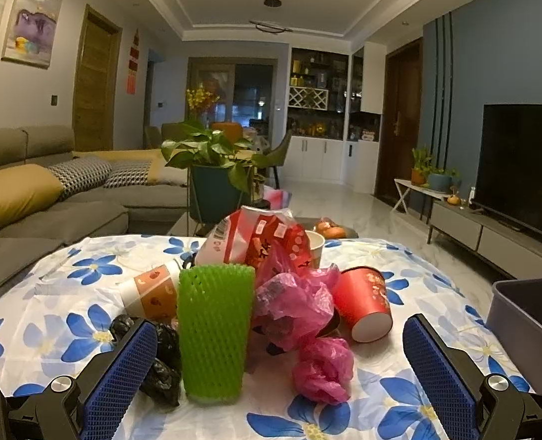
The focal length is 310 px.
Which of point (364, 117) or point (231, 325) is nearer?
point (231, 325)

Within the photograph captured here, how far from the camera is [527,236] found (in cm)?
146.2

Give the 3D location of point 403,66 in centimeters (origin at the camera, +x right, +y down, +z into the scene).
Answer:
(184.3, -221.3, 364.3)

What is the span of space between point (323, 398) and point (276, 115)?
16.869 feet

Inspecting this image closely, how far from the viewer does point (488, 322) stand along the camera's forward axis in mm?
378

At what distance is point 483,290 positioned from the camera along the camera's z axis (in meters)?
1.55

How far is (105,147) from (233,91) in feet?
8.37

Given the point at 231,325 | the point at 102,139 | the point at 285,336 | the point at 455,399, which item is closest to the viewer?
the point at 455,399

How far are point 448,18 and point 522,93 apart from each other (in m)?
1.48

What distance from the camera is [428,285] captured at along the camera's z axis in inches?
17.14

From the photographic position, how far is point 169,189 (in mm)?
1940

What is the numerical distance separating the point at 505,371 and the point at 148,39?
5.15 meters

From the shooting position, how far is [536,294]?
0.40 m

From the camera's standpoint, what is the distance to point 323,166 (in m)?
5.15

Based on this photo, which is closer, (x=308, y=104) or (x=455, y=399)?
(x=455, y=399)

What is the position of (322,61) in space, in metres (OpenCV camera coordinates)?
(0.869, -2.765, 4.729)

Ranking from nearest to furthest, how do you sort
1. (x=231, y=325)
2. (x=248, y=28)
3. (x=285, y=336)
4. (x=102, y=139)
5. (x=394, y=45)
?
(x=231, y=325) → (x=285, y=336) → (x=102, y=139) → (x=394, y=45) → (x=248, y=28)

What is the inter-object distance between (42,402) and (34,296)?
0.39 meters

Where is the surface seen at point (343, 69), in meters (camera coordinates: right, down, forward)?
(1.236, -2.632, 4.748)

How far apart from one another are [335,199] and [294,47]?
2812 mm

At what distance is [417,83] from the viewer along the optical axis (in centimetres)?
330.8

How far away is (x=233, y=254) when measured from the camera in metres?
0.32

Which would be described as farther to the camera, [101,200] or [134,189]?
[134,189]
